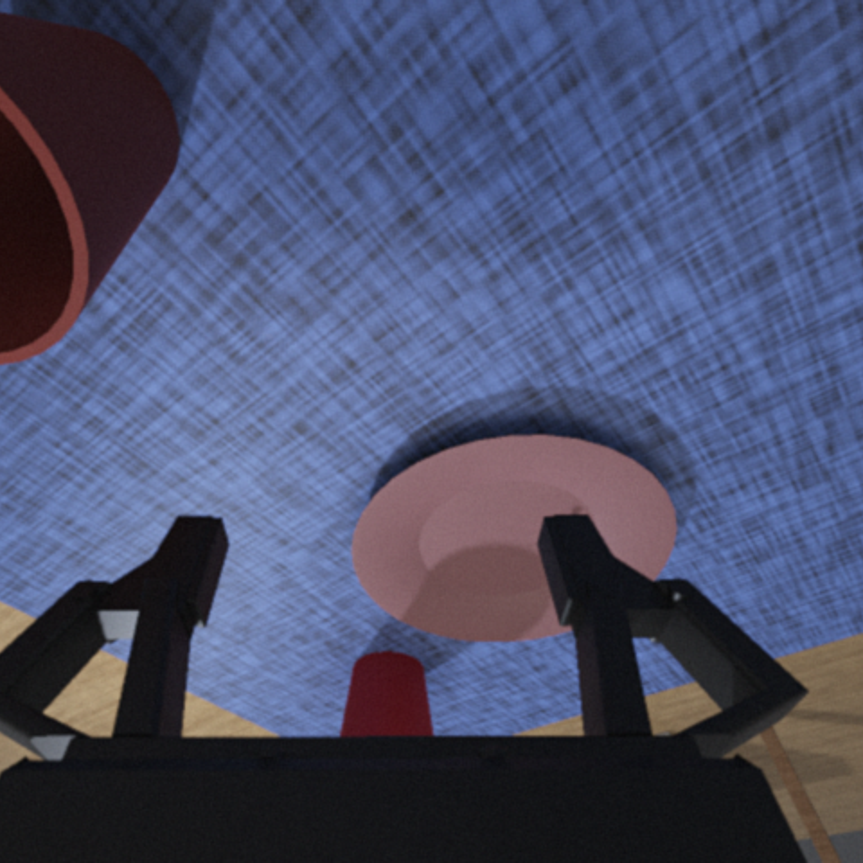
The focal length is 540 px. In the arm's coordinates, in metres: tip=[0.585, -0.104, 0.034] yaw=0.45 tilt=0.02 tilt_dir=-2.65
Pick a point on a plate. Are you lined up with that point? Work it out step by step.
Plate: at (486, 527)
Where the gripper would land: (390, 309)
Offset right in the image ≈ 0.055 m
Offset up in the image ≈ -0.131 m
Image right, in the arm's axes = (cos(yaw), sin(yaw)) = (cos(0.45), sin(0.45)) = (0.900, 0.435)
Image up, in the arm's axes = (-sin(yaw), cos(yaw)) = (-0.435, 0.900)
Move = offset right × image right + offset up × image up = 0.055 × (0.900, 0.435) + (-0.131) × (-0.435, 0.900) = (0.106, -0.094) m
Target = tip + move = (0.585, -0.104) + (0.106, -0.094) = (0.691, -0.198) m
Distance to move = √(0.106² + (-0.094)²) = 0.142 m
Lined up (within 0.02 m)? 0.142 ≥ 0.02, so no
